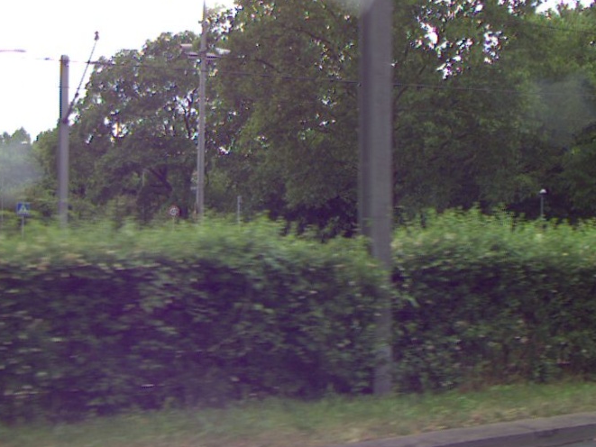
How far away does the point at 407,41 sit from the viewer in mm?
34316

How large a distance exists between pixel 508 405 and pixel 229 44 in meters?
30.0

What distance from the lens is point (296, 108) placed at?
123 feet

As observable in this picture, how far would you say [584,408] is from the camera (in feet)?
23.8

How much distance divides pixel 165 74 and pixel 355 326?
52.0 meters

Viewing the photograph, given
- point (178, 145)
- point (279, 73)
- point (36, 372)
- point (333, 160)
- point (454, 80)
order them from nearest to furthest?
1. point (36, 372)
2. point (454, 80)
3. point (279, 73)
4. point (333, 160)
5. point (178, 145)

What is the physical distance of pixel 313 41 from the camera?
35.9 metres

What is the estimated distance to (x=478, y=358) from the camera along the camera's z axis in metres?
8.76

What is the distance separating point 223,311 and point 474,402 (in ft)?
6.61

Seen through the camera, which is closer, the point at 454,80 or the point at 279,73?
the point at 454,80

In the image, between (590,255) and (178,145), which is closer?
(590,255)

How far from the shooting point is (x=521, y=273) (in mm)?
9029

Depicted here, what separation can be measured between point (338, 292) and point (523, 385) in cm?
172

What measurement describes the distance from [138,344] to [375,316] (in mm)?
2298

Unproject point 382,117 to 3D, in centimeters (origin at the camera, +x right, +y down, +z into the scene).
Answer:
(73, -91, 822)

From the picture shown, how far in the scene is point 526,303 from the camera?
9.41m

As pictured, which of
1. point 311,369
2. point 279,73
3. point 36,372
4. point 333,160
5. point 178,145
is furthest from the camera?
point 178,145

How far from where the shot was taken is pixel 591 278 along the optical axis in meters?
9.75

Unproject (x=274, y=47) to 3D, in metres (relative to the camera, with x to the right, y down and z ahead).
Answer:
(-1.02, -6.60, 35.04)

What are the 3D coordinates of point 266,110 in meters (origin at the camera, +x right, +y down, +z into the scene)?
(-1.40, -4.46, 36.89)

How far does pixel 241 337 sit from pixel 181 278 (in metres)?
0.85

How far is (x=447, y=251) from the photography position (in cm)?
833

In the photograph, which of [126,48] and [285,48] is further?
[126,48]
